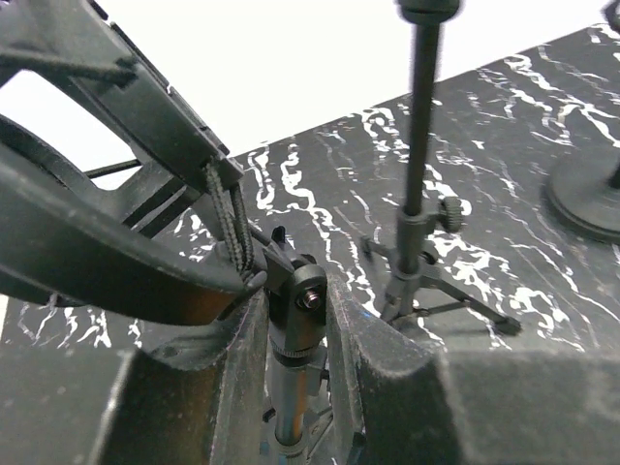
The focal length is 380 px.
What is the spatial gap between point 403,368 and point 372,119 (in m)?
0.512

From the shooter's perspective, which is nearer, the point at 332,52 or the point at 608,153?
the point at 608,153

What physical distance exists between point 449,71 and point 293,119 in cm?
22.9

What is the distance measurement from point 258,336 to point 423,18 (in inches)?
4.79

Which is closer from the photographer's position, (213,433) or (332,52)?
(213,433)

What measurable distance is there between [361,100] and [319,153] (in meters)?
0.102

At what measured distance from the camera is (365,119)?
0.512 meters

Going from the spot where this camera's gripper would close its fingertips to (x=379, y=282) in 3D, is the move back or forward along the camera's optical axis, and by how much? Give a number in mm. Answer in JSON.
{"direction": "forward", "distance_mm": 224}

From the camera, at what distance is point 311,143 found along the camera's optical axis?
0.507 metres

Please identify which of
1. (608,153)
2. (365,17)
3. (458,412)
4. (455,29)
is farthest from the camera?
(455,29)

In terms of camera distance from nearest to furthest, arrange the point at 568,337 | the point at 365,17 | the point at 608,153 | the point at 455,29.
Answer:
the point at 568,337 → the point at 608,153 → the point at 365,17 → the point at 455,29

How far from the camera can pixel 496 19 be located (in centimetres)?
48.7

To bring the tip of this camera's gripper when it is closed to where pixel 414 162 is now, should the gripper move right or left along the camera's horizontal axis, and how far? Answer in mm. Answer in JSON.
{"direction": "right", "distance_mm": 55}

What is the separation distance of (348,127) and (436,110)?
4.57 inches

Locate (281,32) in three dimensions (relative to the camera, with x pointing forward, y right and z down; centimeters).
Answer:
(42.4, -2.4, -22.9)

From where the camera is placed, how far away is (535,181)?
402mm

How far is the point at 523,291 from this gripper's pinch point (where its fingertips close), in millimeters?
279

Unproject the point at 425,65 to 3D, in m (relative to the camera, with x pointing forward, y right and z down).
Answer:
(0.145, 0.047, -0.065)

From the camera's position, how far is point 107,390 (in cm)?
3.2

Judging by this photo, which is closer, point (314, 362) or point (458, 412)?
point (458, 412)

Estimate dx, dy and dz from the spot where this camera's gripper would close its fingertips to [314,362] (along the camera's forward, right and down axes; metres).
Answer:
(0.001, 0.006, 0.032)

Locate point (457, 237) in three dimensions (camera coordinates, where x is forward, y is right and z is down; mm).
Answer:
(384, 157, 2)

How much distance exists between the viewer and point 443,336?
33.1 centimetres

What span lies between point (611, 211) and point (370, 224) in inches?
8.78

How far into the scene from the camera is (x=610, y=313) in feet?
1.031

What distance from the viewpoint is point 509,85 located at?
0.494 meters

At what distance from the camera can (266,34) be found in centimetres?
42.2
